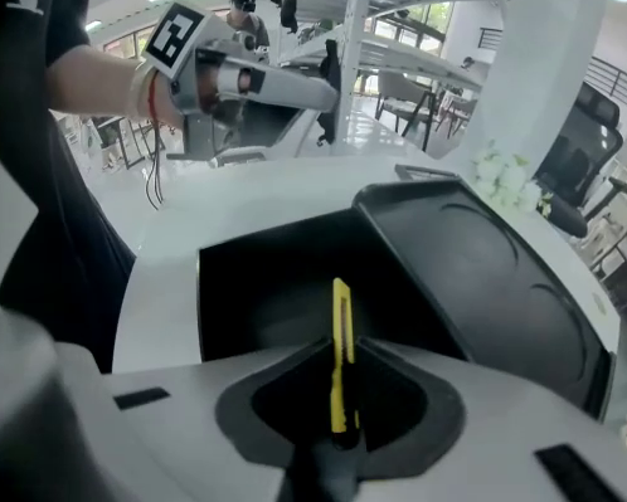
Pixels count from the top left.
Question: Estimate the distance from the camera to the knife @ [341, 344]. Use centimeters.
Answer: 10.7 cm

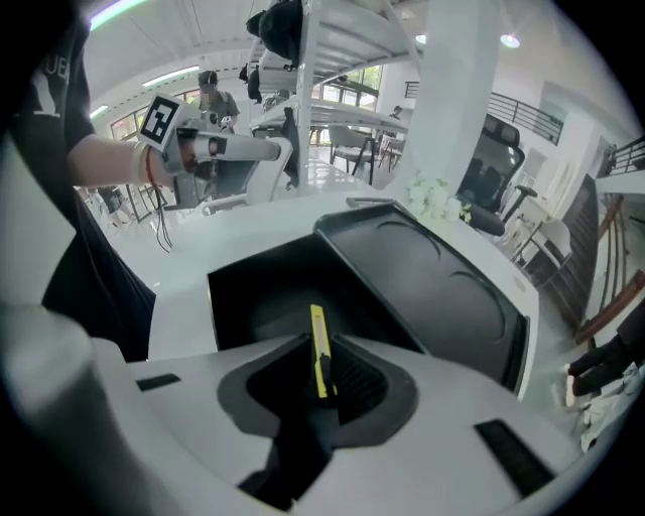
Question: Estimate the distance from the camera to the surface at [440, 208]. Use centimeters.
Answer: 36.2 cm

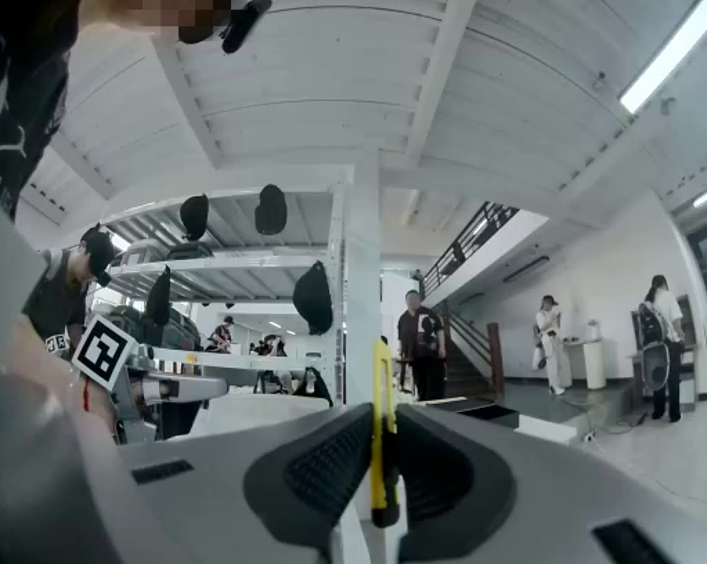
Question: Estimate the distance from the camera to the surface at [292, 278]. Use centimeters.
Answer: 107.7 cm

